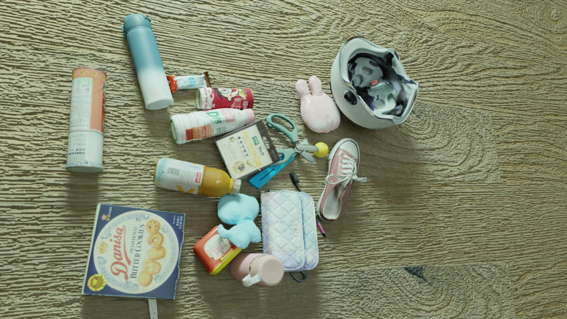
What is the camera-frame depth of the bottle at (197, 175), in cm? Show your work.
Edges: (154, 171), (240, 188)
Actual size across the line of sight ≈ 19.5 cm
Size in pixels = sqrt((240 - 154)^2 + (188 - 171)^2) = 88 px
Focal length ≈ 410 px
Distance = focal length * actual size / size in pixels = 410 * 19.5 / 88 = 90.9 cm
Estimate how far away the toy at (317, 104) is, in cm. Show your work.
Edges: (301, 79), (328, 132)
Actual size across the line of sight ≈ 16.1 cm
Size in pixels = sqrt((328 - 301)^2 + (132 - 79)^2) = 59 px
Distance = focal length * actual size / size in pixels = 410 * 16.1 / 59 = 111.9 cm
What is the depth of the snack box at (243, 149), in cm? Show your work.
Edges: (223, 161), (271, 140)
Actual size across the line of sight ≈ 12.7 cm
Size in pixels = sqrt((271 - 223)^2 + (161 - 140)^2) = 52 px
Distance = focal length * actual size / size in pixels = 410 * 12.7 / 52 = 100.1 cm
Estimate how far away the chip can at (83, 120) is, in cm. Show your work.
Edges: (88, 67), (84, 172)
Actual size across the line of sight ≈ 22.1 cm
Size in pixels = sqrt((88 - 84)^2 + (172 - 67)^2) = 105 px
Distance = focal length * actual size / size in pixels = 410 * 22.1 / 105 = 86.3 cm
